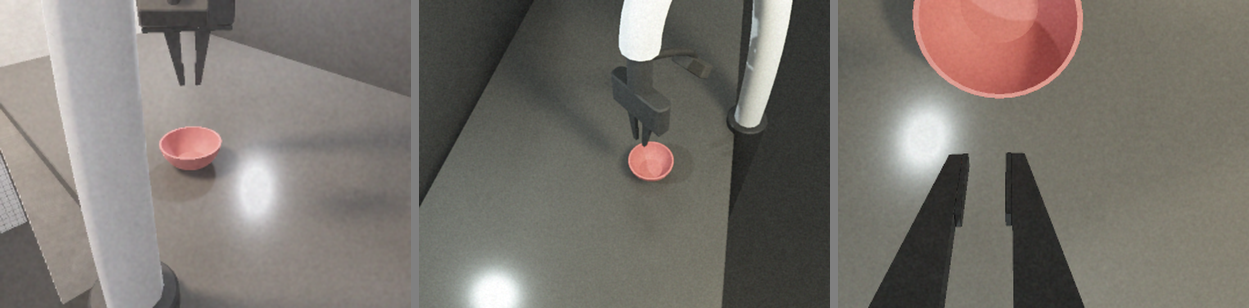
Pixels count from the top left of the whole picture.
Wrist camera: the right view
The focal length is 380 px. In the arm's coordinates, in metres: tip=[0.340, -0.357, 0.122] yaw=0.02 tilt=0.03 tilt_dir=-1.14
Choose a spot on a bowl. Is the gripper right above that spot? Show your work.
Bowl: at (997, 16)
Spot straight below the gripper: (993, 42)
Gap right in the picture ≈ 0.003 m
Gap up in the picture ≈ 0.017 m
Picture right, in the arm's axes = (cos(yaw), sin(yaw)) = (cos(0.02), sin(0.02)) = (1.000, 0.020)
Picture up, in the arm's axes = (-sin(yaw), cos(yaw)) = (-0.020, 1.000)
Move = gap right × picture right + gap up × picture up = 0.003 × (1.000, 0.020) + 0.017 × (-0.020, 1.000) = (0.003, 0.017) m
New position = tip + move = (0.340, -0.357) + (0.003, 0.017) = (0.343, -0.340) m
Distance to move = √(0.003² + 0.017²) = 0.017 m
Lined up (within 0.02 m)? 0.017 < 0.02, so yes
